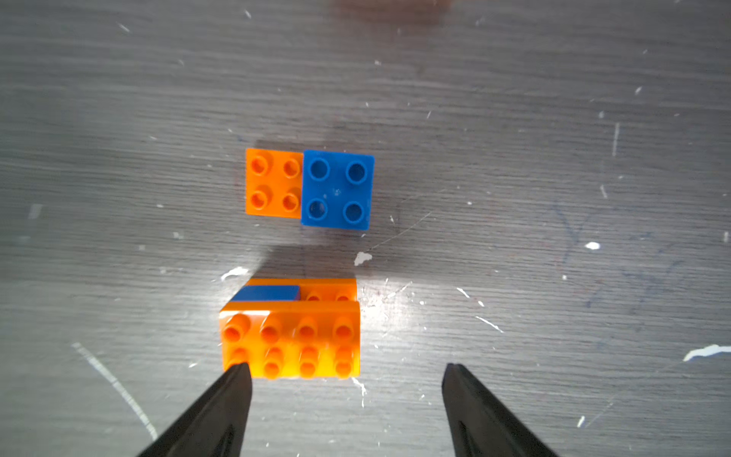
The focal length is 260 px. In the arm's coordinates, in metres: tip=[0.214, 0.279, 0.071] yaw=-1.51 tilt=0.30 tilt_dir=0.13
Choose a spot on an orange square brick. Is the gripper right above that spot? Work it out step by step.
Orange square brick: pixel (273, 184)
Where the gripper would land: (357, 336)
Error right in the image ≈ -0.044 m
Error up in the image ≈ 0.065 m
Image right, in the arm's axes = (cos(yaw), sin(yaw)) = (cos(-1.51), sin(-1.51)) = (0.061, -0.998)
Image up, in the arm's axes = (-sin(yaw), cos(yaw)) = (0.998, 0.061)
Move = error right × image right + error up × image up = -0.044 × (0.061, -0.998) + 0.065 × (0.998, 0.061) = (0.062, 0.048) m
Target = tip + move = (0.214, 0.279) + (0.062, 0.048) = (0.276, 0.327) m
Distance to move = √(0.062² + 0.048²) = 0.078 m
Lined up (within 0.02 m)? 0.078 ≥ 0.02, so no
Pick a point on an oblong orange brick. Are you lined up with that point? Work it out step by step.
Oblong orange brick: pixel (291, 340)
Where the gripper would land: (357, 336)
Error right in the image ≈ -0.031 m
Error up in the image ≈ -0.002 m
Image right, in the arm's axes = (cos(yaw), sin(yaw)) = (cos(-1.51), sin(-1.51)) = (0.061, -0.998)
Image up, in the arm's axes = (-sin(yaw), cos(yaw)) = (0.998, 0.061)
Move = error right × image right + error up × image up = -0.031 × (0.061, -0.998) + (-0.002) × (0.998, 0.061) = (-0.004, 0.031) m
Target = tip + move = (0.214, 0.279) + (-0.004, 0.031) = (0.210, 0.310) m
Distance to move = √((-0.004)² + 0.031²) = 0.031 m
Lined up (within 0.02 m)? 0.031 ≥ 0.02, so no
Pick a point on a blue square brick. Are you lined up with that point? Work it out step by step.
Blue square brick: pixel (338, 190)
Where the gripper would land: (357, 336)
Error right in the image ≈ -0.009 m
Error up in the image ≈ 0.063 m
Image right, in the arm's axes = (cos(yaw), sin(yaw)) = (cos(-1.51), sin(-1.51)) = (0.061, -0.998)
Image up, in the arm's axes = (-sin(yaw), cos(yaw)) = (0.998, 0.061)
Move = error right × image right + error up × image up = -0.009 × (0.061, -0.998) + 0.063 × (0.998, 0.061) = (0.062, 0.013) m
Target = tip + move = (0.214, 0.279) + (0.062, 0.013) = (0.276, 0.292) m
Distance to move = √(0.062² + 0.013²) = 0.063 m
Lined up (within 0.02 m)? 0.063 ≥ 0.02, so no
